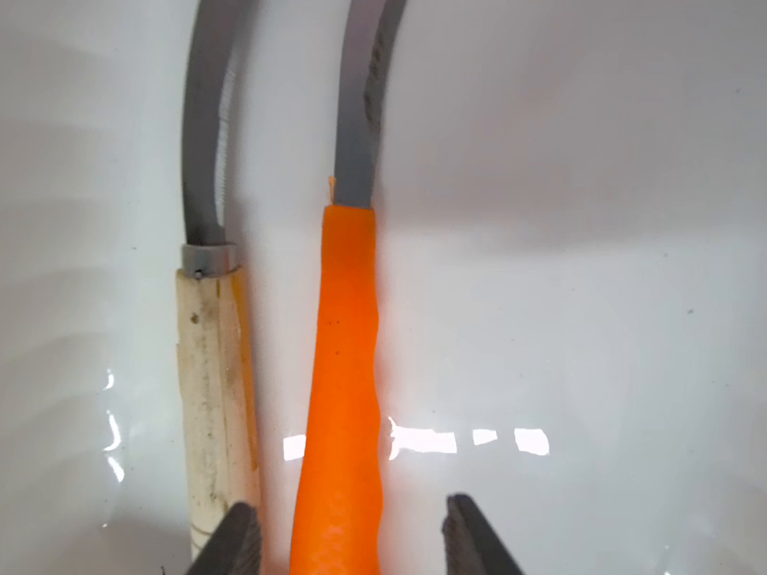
[request] What is the distance between the camera and the orange-handled sickle at [340, 436]? Answer in a sentence.
[reply] That's 5.5in.
[request] lateral delta fingertips to the wooden-handled sickle at [214, 378]
Tell me briefly.
[reply] Probably 1.7in to the left.
[request] Estimate how far from the lens the wooden-handled sickle at [214, 378] is. Answer in a sentence.
[reply] Its depth is about 5.8in.
[request] distance left right from fingers to the orange-handled sickle at [340, 436]? Tell me briefly.
[reply] About 0.2in to the left.
